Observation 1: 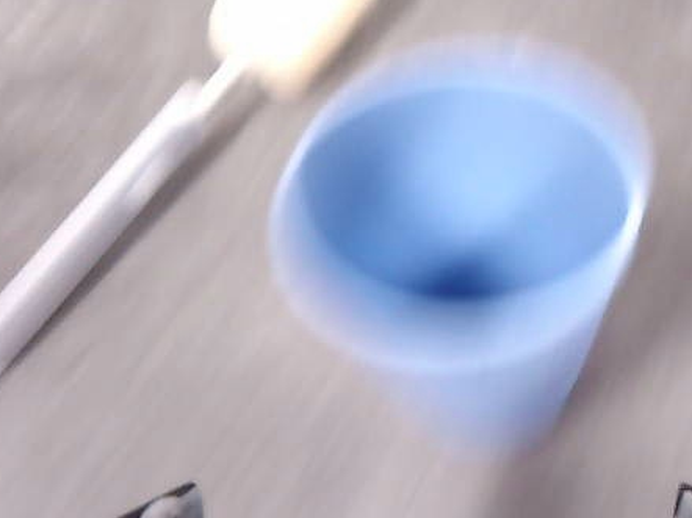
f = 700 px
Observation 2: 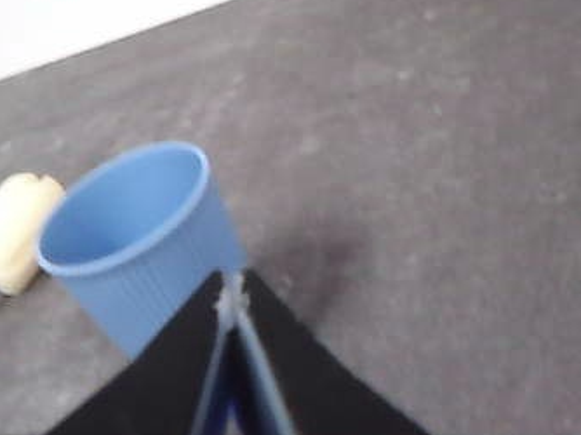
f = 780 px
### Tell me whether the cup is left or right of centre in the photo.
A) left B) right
A

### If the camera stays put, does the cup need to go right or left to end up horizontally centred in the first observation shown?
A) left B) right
A

